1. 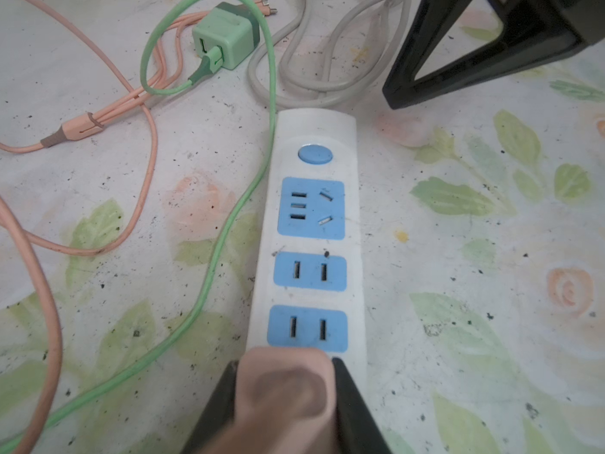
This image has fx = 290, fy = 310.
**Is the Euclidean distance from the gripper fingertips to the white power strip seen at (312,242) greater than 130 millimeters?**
no

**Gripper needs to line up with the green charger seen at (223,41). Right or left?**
left

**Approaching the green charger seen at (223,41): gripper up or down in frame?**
up

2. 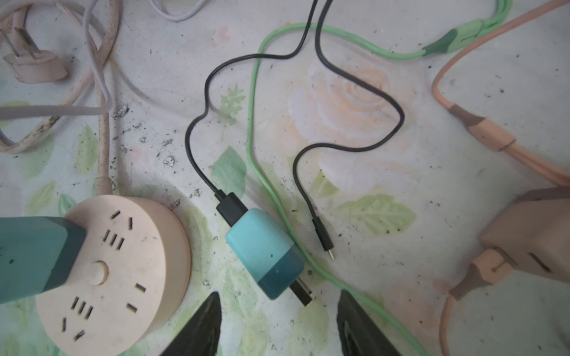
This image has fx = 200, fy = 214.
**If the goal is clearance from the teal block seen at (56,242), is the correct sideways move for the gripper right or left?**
right

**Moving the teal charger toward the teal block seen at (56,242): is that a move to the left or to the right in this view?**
left

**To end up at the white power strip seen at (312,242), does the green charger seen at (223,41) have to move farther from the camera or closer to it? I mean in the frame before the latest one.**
closer

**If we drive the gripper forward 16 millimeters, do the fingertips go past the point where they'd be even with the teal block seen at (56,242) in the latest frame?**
no

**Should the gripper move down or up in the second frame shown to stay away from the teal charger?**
down

